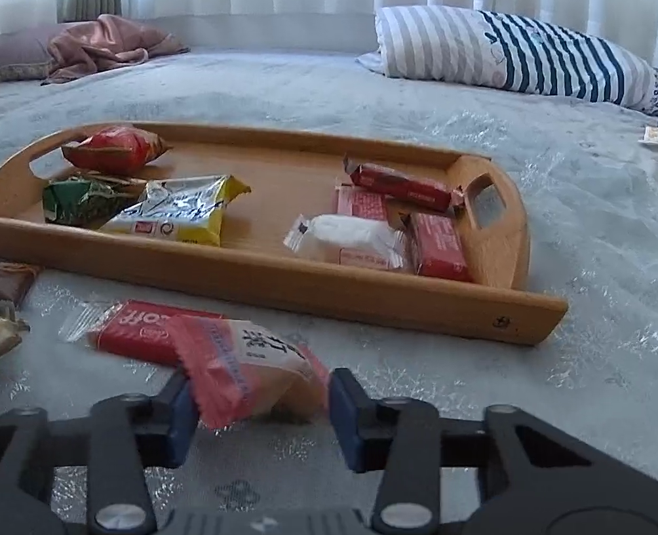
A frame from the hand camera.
viewer distance to pixel column 333, row 113 = 23in
camera depth of the red-and-white pastry pack @ column 255, row 374 = 5in
pixel column 520, row 282 distance from lens = 9in
est. distance the tray @ column 246, row 271 to the red-and-white pastry pack @ column 255, row 374 = 4in
distance from camera to the tray @ column 246, row 271 = 9in
